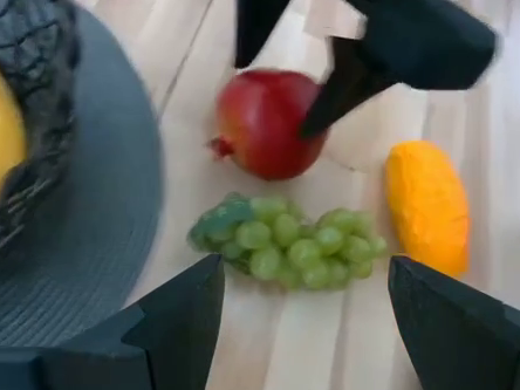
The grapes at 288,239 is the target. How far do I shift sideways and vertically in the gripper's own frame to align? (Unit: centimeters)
It's 0.1 cm left and 4.5 cm down.
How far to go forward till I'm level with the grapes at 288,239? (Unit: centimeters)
Around 11.9 cm forward.
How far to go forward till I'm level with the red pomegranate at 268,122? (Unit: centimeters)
Around 14.8 cm forward.
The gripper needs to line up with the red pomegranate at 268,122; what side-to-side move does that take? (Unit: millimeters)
About 14 mm left, I think.
